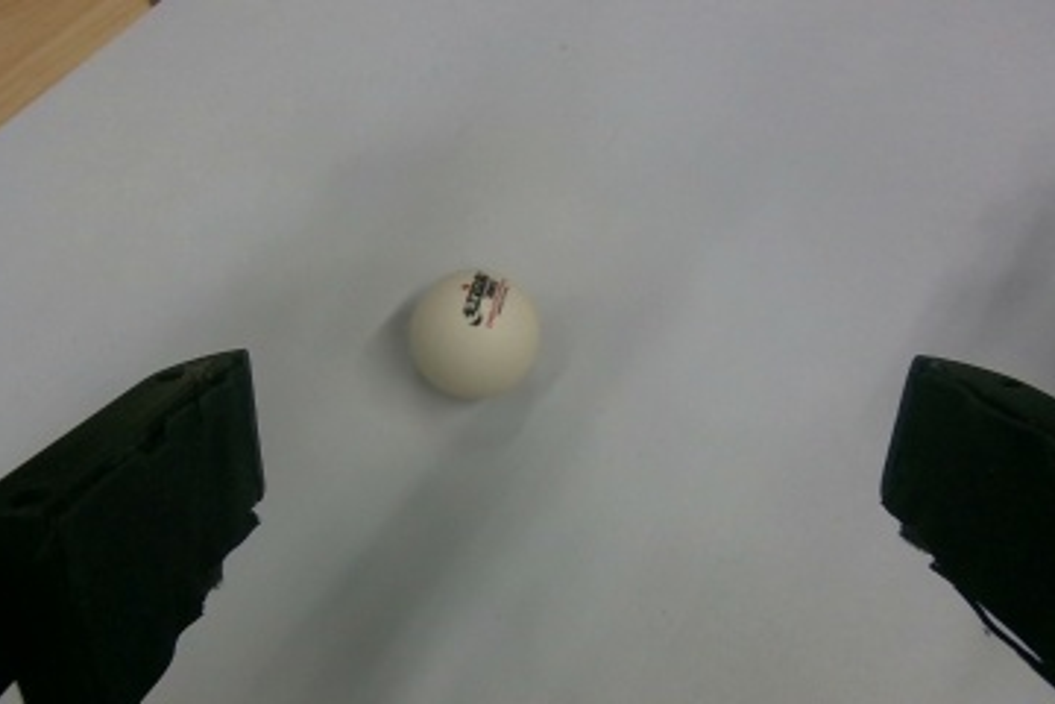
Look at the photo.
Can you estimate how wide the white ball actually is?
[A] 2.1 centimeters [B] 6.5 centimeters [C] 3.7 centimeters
C

